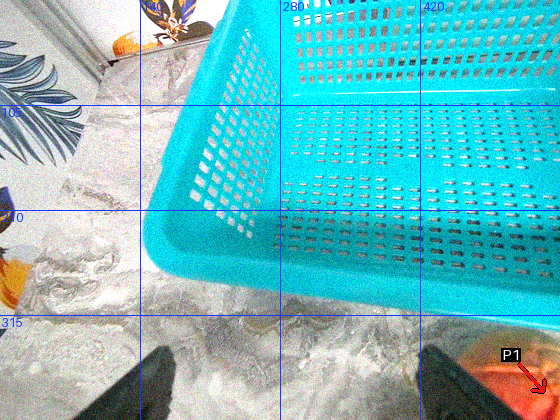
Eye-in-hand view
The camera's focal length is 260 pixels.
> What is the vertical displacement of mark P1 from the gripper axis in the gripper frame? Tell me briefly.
Estimate: 37 millimetres down.
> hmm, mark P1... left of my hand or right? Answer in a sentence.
That's right.
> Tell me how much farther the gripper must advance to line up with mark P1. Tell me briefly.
11 millimetres more.
